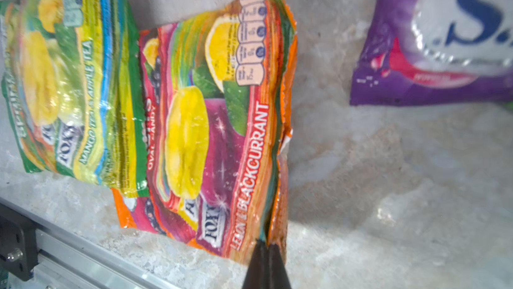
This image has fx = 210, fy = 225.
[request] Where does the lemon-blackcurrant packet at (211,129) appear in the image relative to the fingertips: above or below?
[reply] above
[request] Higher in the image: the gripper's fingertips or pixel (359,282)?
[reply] the gripper's fingertips
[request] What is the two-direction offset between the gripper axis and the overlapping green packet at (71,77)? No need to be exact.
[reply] 11 centimeters left and 6 centimeters up
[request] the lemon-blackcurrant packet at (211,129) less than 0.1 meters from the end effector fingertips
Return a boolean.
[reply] true
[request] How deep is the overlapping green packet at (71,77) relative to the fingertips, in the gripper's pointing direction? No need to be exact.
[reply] 6 centimeters
